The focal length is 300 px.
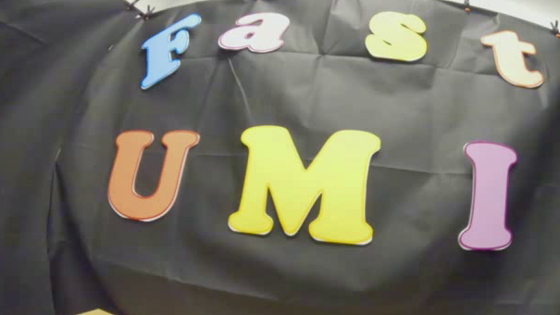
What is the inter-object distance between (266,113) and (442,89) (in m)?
0.56

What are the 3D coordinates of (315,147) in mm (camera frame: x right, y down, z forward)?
(94, -30, 800)

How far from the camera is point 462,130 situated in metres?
0.76

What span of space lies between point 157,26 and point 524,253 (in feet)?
5.18

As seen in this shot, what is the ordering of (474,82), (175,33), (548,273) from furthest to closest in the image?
(175,33) > (474,82) > (548,273)

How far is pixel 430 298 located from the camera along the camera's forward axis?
1.978 ft

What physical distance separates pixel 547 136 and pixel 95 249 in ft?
4.97

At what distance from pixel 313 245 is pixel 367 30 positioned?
836mm

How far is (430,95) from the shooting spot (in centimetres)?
82.4

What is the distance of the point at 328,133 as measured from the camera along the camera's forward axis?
0.81 metres

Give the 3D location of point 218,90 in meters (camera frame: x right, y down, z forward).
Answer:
(-0.192, -0.236, 0.882)

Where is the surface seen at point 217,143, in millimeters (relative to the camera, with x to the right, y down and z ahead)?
(-174, -50, 824)

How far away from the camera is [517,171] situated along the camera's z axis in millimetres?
675

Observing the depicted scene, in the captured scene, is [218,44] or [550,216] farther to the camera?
[218,44]

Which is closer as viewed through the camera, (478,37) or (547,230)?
(547,230)

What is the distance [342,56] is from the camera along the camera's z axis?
3.005ft

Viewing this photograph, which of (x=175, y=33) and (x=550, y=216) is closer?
(x=550, y=216)

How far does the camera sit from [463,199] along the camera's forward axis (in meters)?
0.67

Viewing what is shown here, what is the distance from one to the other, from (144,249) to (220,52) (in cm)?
71.5

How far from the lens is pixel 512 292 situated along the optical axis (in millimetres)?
560

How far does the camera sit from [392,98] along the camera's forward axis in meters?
0.83

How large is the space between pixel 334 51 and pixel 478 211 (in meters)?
0.72

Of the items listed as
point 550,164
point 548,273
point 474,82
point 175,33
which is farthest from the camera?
point 175,33
